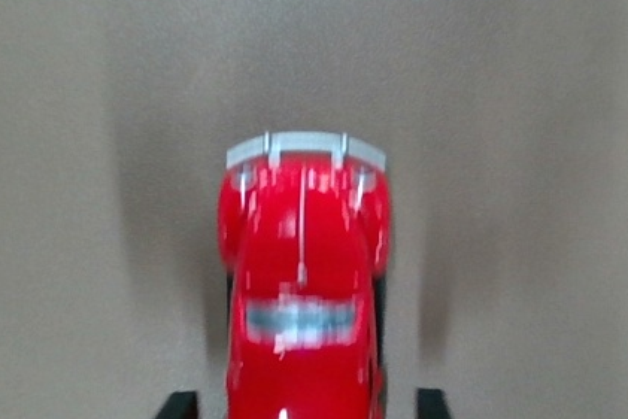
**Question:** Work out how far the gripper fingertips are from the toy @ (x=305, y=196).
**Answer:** Something like 6.9 centimetres.

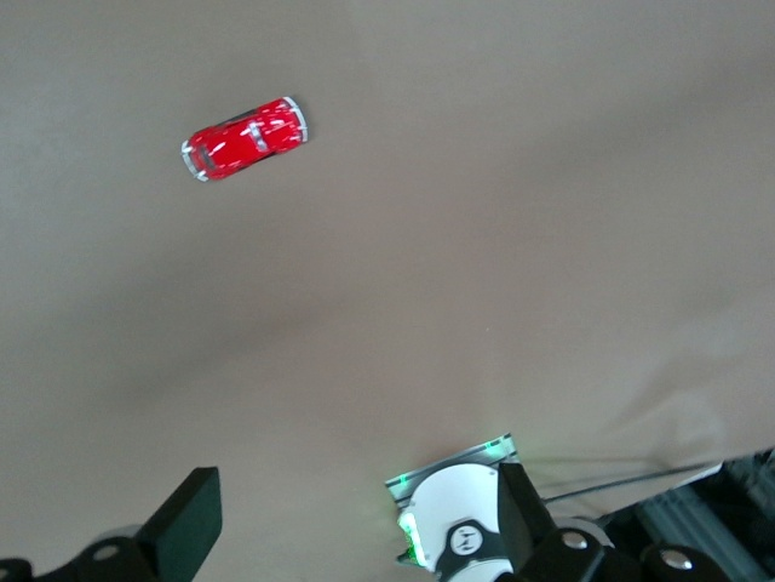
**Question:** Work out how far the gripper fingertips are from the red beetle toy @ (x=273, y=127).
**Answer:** Something like 36.0 centimetres.

